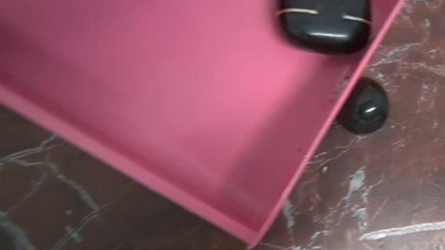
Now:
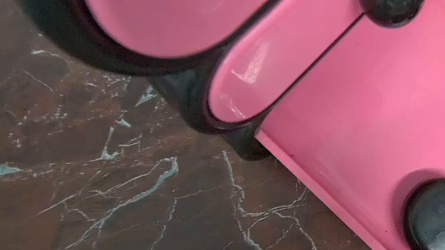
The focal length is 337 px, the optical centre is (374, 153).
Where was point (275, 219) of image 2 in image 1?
[16, 170]
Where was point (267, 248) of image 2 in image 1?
[9, 210]
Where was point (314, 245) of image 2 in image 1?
[85, 194]
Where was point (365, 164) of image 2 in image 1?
[138, 81]
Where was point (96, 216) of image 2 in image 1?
out of view
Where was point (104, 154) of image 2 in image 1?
out of view
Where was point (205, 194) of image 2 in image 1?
out of view
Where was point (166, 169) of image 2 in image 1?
out of view
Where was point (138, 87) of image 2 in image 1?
out of view
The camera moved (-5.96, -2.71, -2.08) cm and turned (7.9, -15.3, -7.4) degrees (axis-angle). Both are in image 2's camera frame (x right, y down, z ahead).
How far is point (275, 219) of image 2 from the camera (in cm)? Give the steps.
Match in image 1: (16, 170)
Lens distortion: small
Without the rotation = (16, 170) rotated by (-7.9, 15.3, 7.4) degrees = (164, 177)
Disparity in x = 164 - 275 = -111 px
Pixels from centre = 164 - 374 = -210 px
Depth = (focal length × move right - pixels from centre × move ahead) / disparity = (337 × (-5.96) - (-210) × (-2.08)) / (-111) = (-2008.52 - 436.8) / (-111) = -2445.32 / (-111) = 22.0 cm
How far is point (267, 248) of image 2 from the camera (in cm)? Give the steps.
Match in image 1: (9, 210)
Lens distortion: small, but non-square pixels can throw off triangulation
Depth ≈ 21.6 cm
